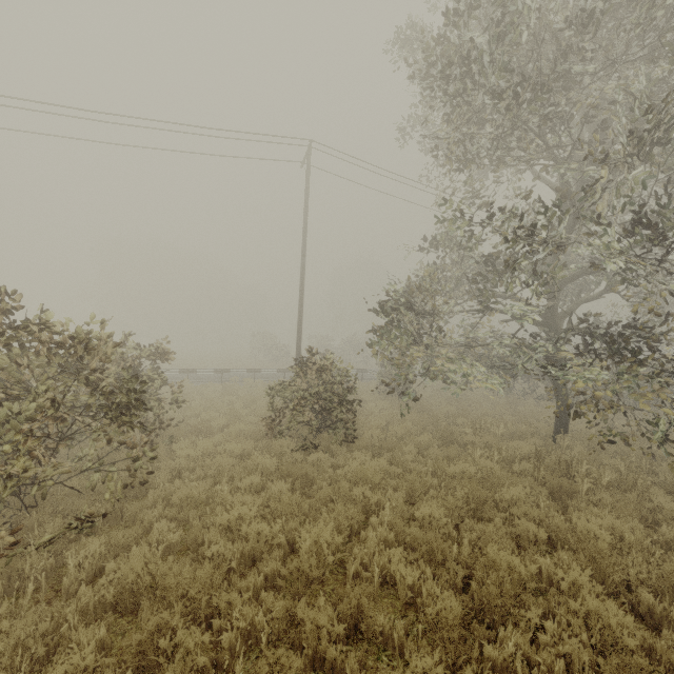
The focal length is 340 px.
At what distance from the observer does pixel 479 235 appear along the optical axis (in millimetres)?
7699

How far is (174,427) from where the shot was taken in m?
10.0

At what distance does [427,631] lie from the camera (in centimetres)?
372

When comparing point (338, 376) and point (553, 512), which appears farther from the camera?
point (338, 376)

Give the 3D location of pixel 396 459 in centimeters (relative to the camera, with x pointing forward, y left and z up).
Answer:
(880, -155, -321)

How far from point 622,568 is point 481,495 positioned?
7.19 ft

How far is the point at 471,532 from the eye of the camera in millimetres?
5969

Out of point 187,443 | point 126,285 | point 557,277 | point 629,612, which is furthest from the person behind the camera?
point 126,285

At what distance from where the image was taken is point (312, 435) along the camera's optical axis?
407 inches

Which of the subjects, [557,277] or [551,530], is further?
[557,277]

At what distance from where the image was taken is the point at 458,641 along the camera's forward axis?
3404 millimetres

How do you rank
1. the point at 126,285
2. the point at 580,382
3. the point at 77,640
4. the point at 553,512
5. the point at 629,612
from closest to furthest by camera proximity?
the point at 77,640
the point at 629,612
the point at 553,512
the point at 580,382
the point at 126,285

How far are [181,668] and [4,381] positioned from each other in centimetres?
449

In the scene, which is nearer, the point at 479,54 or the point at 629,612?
the point at 629,612

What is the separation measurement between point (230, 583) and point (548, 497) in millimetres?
6472

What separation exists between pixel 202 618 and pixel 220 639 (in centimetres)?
31

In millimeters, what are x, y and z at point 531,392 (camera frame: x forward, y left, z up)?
(18281, -10540, -2999)

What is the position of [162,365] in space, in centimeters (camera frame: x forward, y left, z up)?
(2917, 1509, -251)

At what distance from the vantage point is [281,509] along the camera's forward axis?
584 cm

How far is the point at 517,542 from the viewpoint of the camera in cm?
590
